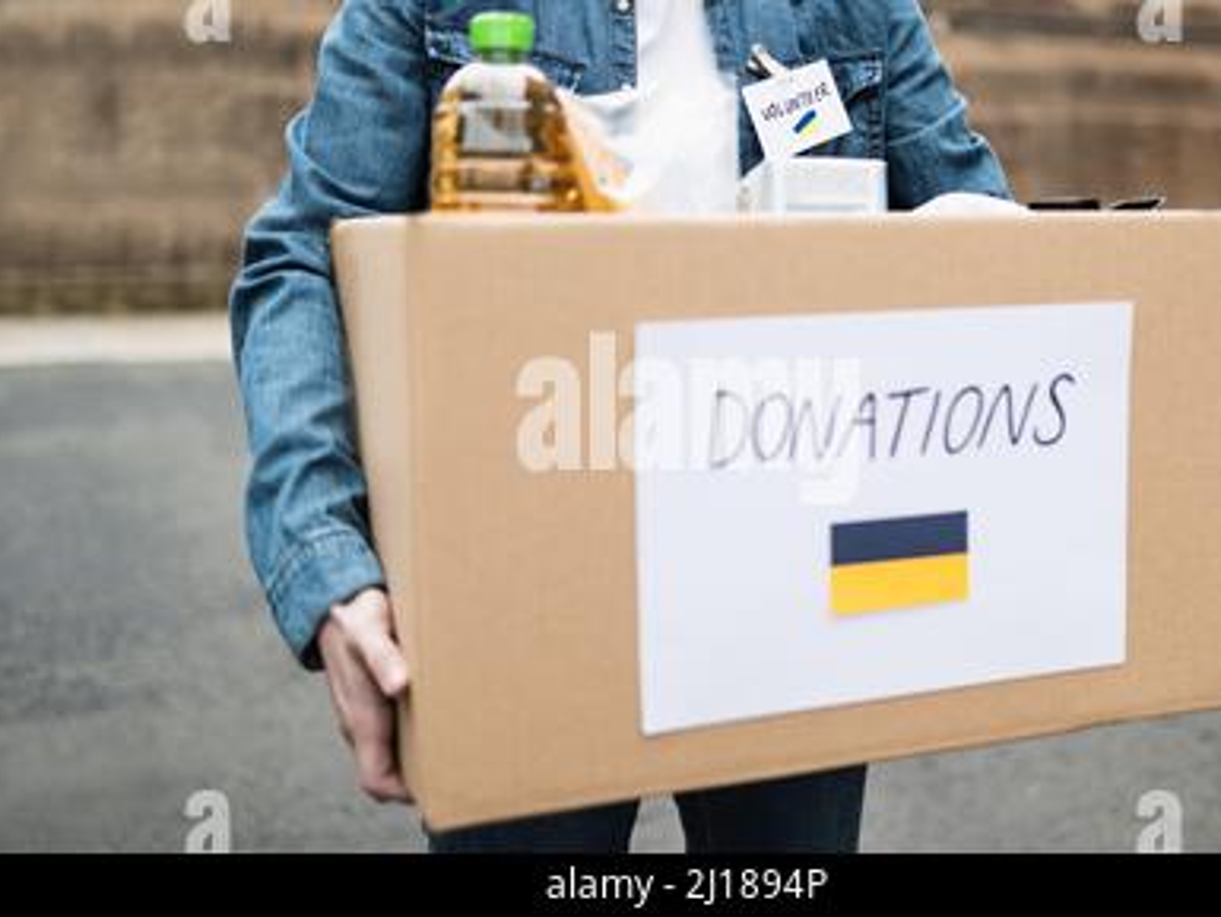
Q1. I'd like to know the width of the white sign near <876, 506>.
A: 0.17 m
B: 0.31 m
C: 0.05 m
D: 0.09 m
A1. B

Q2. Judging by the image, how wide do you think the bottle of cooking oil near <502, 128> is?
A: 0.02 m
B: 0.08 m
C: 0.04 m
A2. B

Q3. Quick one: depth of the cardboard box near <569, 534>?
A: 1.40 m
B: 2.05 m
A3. A

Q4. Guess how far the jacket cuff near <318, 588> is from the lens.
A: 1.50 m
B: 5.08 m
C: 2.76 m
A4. A

